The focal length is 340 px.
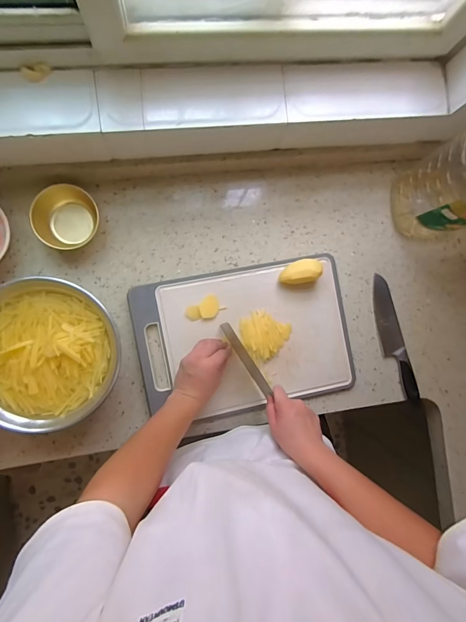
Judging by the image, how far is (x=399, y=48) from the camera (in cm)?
55.6

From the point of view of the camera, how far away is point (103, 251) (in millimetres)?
663

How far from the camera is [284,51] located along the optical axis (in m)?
0.537

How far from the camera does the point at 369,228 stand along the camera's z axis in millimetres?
739

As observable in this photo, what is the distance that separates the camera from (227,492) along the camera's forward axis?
0.367m

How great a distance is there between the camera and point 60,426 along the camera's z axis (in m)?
0.552

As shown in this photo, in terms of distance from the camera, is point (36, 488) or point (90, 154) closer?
point (90, 154)

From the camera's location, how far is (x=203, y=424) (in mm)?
684

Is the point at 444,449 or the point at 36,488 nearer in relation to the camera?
the point at 444,449

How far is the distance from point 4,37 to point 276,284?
55.9 cm

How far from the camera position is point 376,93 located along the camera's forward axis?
0.592 meters

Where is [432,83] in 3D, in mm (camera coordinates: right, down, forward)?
(350, -399, 600)

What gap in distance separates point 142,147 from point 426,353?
2.348ft

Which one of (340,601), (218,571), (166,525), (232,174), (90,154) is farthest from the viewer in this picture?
(232,174)

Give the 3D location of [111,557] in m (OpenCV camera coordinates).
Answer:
(-0.111, 0.224, 0.311)

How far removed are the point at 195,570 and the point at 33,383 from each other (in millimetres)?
440

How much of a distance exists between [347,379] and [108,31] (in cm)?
70.2

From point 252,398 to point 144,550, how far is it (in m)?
0.386

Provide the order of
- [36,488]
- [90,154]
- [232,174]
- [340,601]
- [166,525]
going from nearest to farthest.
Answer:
[340,601], [166,525], [90,154], [232,174], [36,488]

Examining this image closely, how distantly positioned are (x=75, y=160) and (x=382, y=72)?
54.7 cm

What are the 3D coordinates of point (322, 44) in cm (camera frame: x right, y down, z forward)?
(14.1, -42.2, 54.2)

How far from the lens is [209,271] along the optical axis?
694 millimetres

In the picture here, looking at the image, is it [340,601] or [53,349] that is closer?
[340,601]
